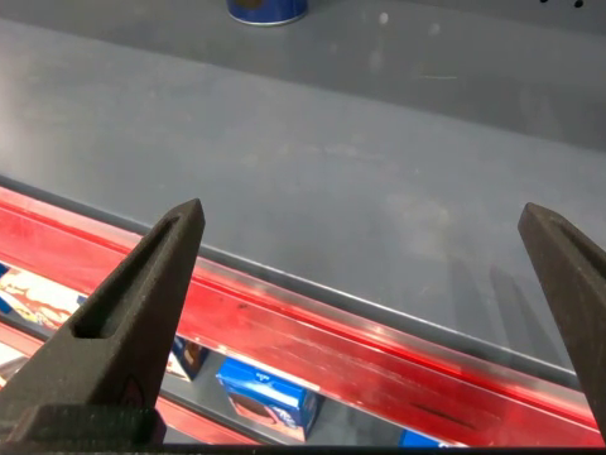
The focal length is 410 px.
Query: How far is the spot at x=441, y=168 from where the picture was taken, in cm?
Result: 20.0 cm.
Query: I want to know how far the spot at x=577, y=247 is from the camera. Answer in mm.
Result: 98 mm.
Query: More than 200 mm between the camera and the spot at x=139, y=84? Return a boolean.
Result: True
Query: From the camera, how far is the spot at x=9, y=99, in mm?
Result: 261 mm.
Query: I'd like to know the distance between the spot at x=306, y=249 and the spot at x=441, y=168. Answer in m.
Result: 0.081 m.
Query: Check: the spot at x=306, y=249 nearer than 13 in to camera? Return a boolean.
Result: True
